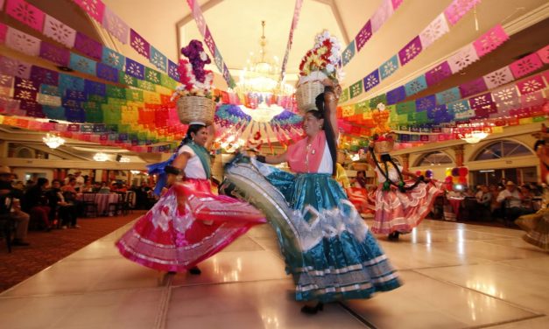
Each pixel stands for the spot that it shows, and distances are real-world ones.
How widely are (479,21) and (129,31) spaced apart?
5.70 m

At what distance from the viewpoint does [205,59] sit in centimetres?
261

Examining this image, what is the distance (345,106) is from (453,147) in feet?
30.3

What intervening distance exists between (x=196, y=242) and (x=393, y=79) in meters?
7.39

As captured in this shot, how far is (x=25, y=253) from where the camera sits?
11.3 ft

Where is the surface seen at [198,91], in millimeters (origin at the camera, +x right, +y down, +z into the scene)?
(-630, -605, 2473)

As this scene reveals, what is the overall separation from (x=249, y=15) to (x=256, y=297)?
607cm

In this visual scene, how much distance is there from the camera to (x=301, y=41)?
7332 millimetres

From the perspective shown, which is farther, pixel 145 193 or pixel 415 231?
pixel 145 193

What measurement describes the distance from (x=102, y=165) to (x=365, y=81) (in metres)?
16.7

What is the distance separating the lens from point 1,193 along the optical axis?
3537mm

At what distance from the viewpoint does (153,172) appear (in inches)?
99.5

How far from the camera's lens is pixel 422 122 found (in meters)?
4.49

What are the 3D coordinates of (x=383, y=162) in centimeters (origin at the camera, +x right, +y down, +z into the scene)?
(152, -3, 418)

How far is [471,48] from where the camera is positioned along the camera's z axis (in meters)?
3.17

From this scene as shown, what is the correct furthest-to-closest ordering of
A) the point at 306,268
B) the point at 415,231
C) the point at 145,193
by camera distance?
1. the point at 145,193
2. the point at 415,231
3. the point at 306,268

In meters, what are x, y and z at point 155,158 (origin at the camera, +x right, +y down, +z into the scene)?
(-6.42, -0.31, 16.12)

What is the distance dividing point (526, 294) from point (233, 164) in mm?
2053

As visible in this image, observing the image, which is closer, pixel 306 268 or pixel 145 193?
pixel 306 268

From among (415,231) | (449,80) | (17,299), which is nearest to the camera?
(17,299)

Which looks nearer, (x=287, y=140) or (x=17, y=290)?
(x=17, y=290)

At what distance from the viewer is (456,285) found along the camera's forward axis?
6.82 ft

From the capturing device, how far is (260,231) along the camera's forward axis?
5285 mm
